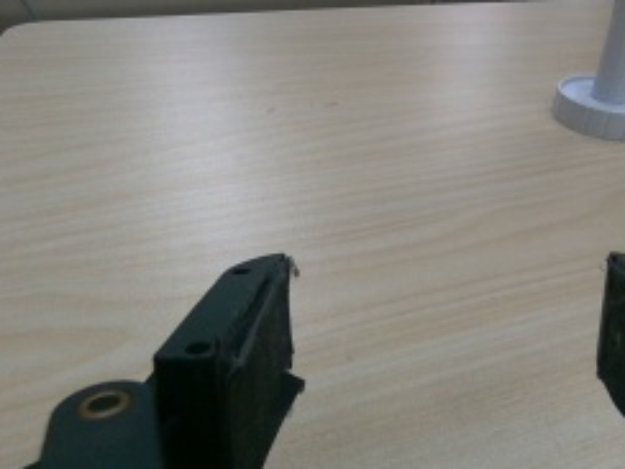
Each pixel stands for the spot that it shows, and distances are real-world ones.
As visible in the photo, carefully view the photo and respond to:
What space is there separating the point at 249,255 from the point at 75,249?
60 mm

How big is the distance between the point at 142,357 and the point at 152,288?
0.101 ft

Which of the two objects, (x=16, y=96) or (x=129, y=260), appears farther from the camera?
(x=16, y=96)

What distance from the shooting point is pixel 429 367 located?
15.7 cm

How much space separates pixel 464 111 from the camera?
306 millimetres

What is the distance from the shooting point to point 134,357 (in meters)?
0.166

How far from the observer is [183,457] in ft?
0.231

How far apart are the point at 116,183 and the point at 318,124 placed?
0.103 m

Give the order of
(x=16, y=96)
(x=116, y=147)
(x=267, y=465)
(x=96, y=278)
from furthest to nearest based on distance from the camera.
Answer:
(x=16, y=96) → (x=116, y=147) → (x=96, y=278) → (x=267, y=465)

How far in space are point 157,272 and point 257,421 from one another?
0.127m

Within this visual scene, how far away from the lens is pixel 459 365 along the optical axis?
157mm

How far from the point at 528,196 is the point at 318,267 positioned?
0.102m

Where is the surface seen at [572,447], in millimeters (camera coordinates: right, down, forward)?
(67, 55, 133)

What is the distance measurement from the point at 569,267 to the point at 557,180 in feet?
0.216

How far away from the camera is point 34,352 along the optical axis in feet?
0.556

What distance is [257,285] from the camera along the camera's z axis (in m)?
0.087

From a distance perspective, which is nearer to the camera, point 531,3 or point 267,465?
point 267,465

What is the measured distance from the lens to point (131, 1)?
1.406m

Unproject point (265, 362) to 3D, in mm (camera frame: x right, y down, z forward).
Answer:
(-7, 19, 83)

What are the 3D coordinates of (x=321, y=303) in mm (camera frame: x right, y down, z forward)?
(4, 23, 182)

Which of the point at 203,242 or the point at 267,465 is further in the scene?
the point at 203,242

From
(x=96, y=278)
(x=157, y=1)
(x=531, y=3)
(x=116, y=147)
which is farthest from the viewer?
(x=157, y=1)

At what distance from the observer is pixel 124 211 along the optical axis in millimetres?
229
